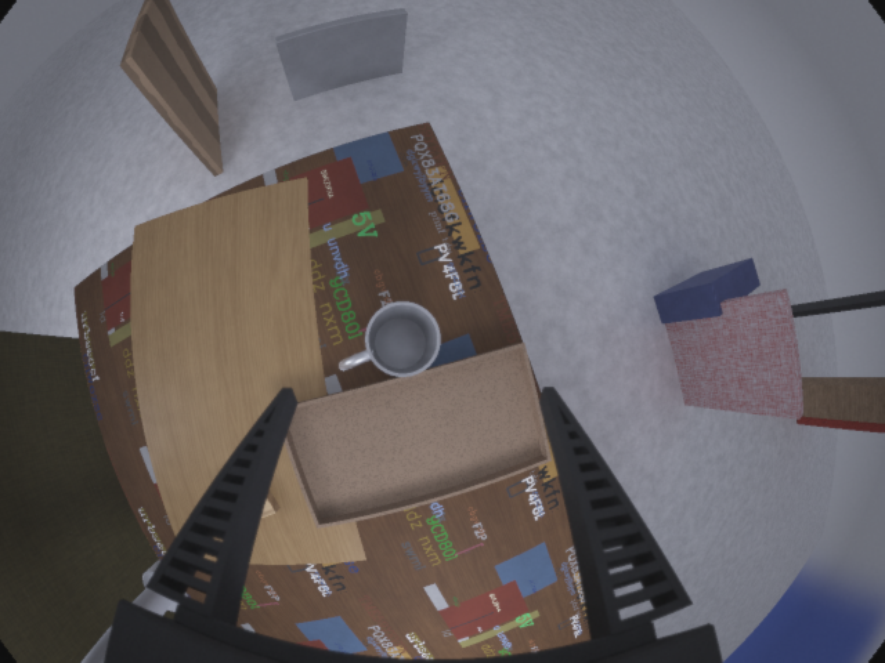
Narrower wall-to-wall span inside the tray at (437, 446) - 6 inches
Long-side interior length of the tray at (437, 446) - 12 inches
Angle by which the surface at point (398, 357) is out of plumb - 90°
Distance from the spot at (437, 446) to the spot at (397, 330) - 6 inches
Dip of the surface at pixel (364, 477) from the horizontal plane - 0°
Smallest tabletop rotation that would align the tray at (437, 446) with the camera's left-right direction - 15°
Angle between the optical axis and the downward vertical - 9°
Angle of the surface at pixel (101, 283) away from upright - 90°
